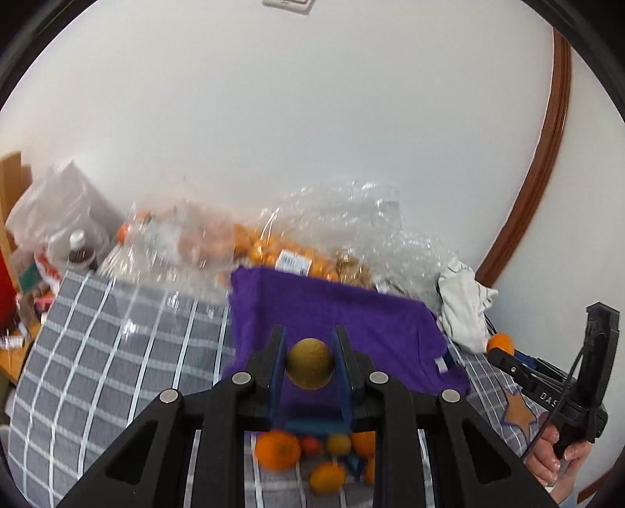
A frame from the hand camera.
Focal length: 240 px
How much more remote from the camera is the point at <295, 242> than the point at <193, 357> in centimeters?
Answer: Roughly 20.6 centimeters.
Looking at this photo, what's the depth of the point at <319, 283> in centimeters?
Answer: About 37.9 centimeters from the camera.
How far is the point at <154, 290> to the point at <479, 411> in centimeters?
Answer: approx 53.4 centimeters
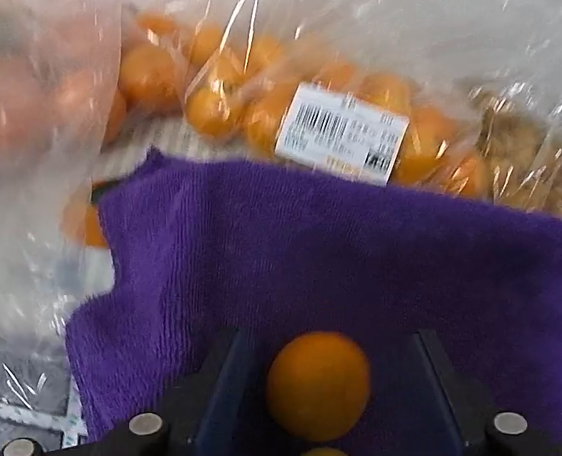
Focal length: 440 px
How much more remote from the camera is the point at <229, 181> than the point at <169, 269> in centimeters?
Answer: Roughly 2.4 centimeters.
Looking at this photo, what's the depth of the point at <35, 217> in centimeters?
Answer: About 14.0 centimeters from the camera.
How far is the point at <195, 444> to the point at <149, 400> in centimeters?
Answer: approx 3.7 centimeters
